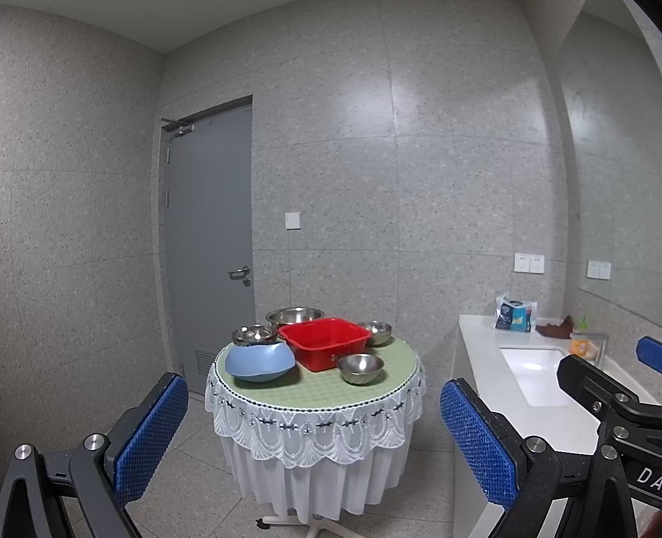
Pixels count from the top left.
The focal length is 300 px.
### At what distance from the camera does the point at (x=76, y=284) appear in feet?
4.4 ft from the camera.

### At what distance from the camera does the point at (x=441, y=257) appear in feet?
4.4 ft from the camera.

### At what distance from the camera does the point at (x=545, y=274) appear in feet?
3.9 ft from the camera.

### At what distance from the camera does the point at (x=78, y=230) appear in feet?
4.4 ft from the camera.

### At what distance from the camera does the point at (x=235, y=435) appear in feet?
1.8 ft from the camera.

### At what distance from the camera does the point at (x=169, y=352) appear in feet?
6.7 ft from the camera.

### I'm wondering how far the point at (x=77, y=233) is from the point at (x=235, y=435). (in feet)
Straight line: 5.4 ft.

